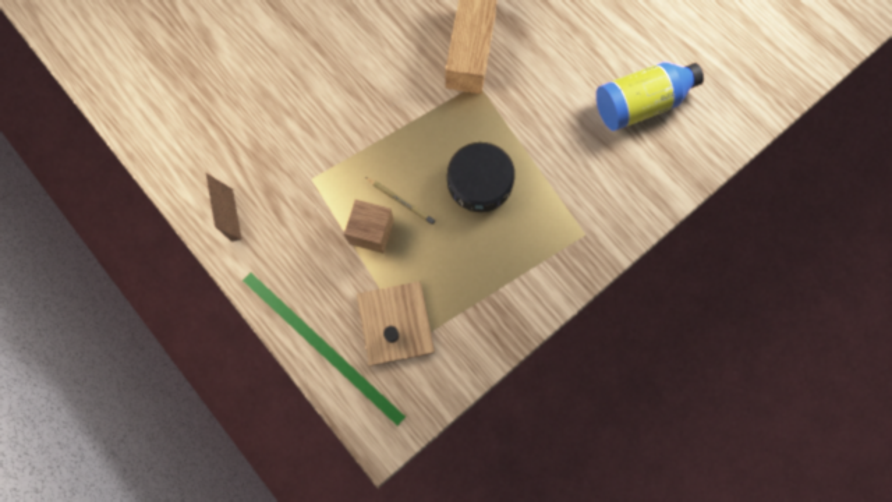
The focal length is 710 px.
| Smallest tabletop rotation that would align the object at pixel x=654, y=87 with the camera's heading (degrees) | 68 |
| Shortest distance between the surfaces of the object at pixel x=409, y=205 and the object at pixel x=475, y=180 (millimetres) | 35 |
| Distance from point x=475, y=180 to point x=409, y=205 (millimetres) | 91 |
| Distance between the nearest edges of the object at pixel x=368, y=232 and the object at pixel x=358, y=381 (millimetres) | 107 |
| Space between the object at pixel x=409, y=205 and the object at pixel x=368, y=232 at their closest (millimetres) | 21 |
